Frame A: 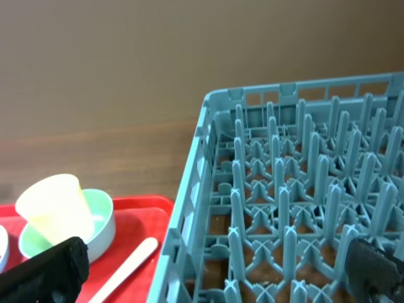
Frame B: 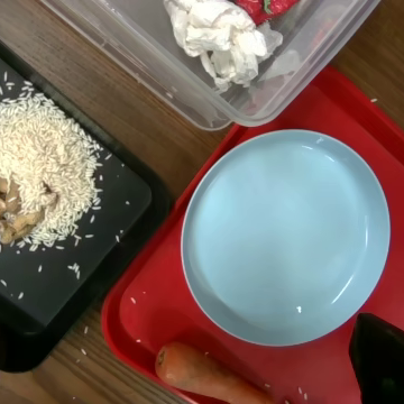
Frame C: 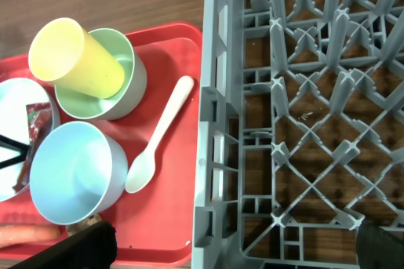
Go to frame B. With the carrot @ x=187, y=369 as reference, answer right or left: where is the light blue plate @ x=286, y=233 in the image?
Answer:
right
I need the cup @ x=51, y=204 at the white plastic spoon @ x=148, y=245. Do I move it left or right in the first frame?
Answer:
right
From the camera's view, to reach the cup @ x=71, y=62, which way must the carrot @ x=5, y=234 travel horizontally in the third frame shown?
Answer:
right
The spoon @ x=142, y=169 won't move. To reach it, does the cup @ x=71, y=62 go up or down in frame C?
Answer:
down
